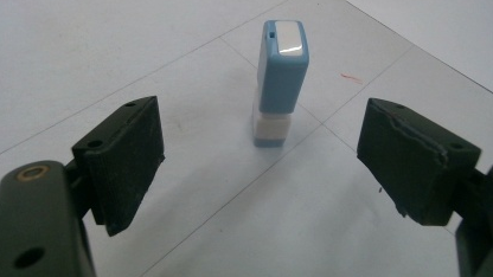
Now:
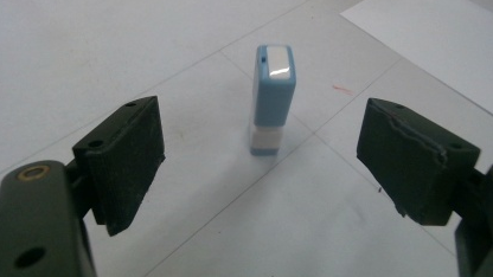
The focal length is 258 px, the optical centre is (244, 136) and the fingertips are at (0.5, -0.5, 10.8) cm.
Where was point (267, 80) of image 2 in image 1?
[276, 58]
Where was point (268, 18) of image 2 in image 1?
[272, 3]
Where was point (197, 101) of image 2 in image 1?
[196, 89]
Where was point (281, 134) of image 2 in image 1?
[289, 122]
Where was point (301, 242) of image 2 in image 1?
[310, 241]
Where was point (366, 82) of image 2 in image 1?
[377, 70]
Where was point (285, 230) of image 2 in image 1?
[292, 228]
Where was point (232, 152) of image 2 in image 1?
[234, 143]
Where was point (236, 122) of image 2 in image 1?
[238, 111]
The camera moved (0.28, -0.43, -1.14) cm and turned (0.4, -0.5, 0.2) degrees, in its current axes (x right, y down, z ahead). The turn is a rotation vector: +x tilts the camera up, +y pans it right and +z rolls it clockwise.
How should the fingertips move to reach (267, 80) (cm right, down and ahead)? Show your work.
Same point in image 1: (276, 58)
Lens distortion: small
Without the rotation = (276, 58) rotated by (-0.4, 0.5, -0.2) degrees = (278, 60)
Shift in y = 60 − 80 = -20 px
Pixels from centre = 60 − 136 = -76 px
Depth = (focal length × move down − pixels from centre × move ahead) / shift = (258 × (-0.43) − (-76) × (-1.14)) / (-20) = (-110.94 − 86.64) / (-20) = -197.58 / (-20) = 9.9 cm
Right of the camera = (x − centre x) × depth / focal length = (267 − 244) × 9.9 / 258 = 0.9 cm
Down from the camera = (y − centre y) × depth / focal length = (80 − 136) × 9.9 / 258 = -2.1 cm
From the fingertips = (right, down, depth) − fingertips = (0.9, -2.1, 9.9) − (0.5, -0.5, 10.8) = (0.4, -1.6, -0.9) cm
Between the fingers? no
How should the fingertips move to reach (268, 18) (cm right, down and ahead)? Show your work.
Same point in image 1: (272, 3)
Lens distortion: small
Without the rotation = (272, 3) rotated by (-0.4, 0.5, -0.2) degrees = (274, 5)
Shift in y = 5 − 18 = -13 px
Pixels from centre = 5 − 136 = -131 px
Depth = (focal length × move down − pixels from centre × move ahead) / shift = (258 × (-0.43) − (-131) × (-1.14)) / (-13) = (-110.94 − 149.34) / (-13) = -260.28 / (-13) = 20.0 cm
Right of the camera = (x − centre x) × depth / focal length = (268 − 244) × 20.0 / 258 = 1.9 cm
Down from the camera = (y − centre y) × depth / focal length = (18 − 136) × 20.0 / 258 = -9.1 cm
From the fingertips = (right, down, depth) − fingertips = (1.9, -9.1, 20.0) − (0.5, -0.5, 10.8) = (1.4, -8.6, 9.2) cm
Between the fingers? no
